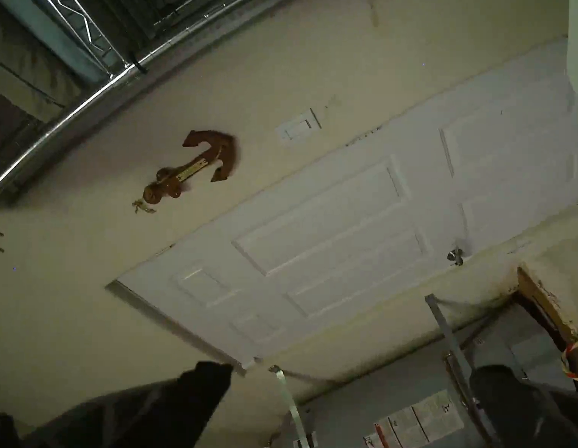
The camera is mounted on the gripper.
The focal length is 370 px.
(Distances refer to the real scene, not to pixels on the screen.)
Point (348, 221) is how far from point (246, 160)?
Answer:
It's about 0.446 meters.
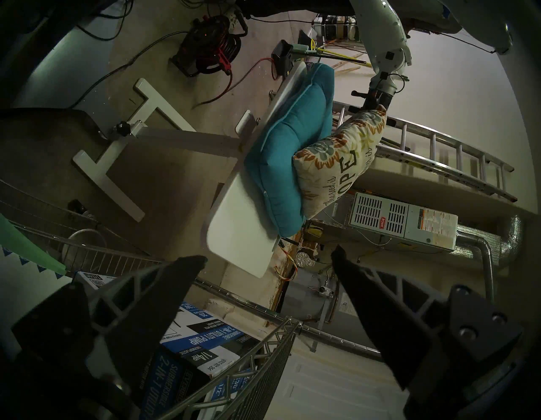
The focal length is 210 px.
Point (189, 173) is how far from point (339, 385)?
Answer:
It's about 1.712 meters.
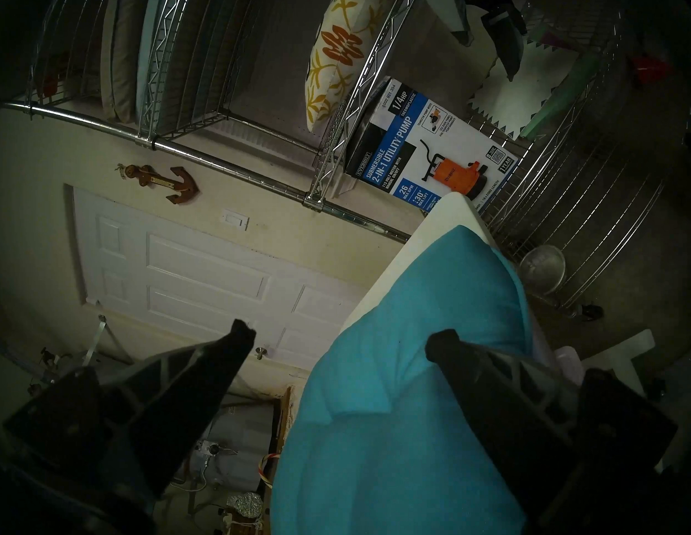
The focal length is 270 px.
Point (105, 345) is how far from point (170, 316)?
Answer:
It's about 0.697 meters.
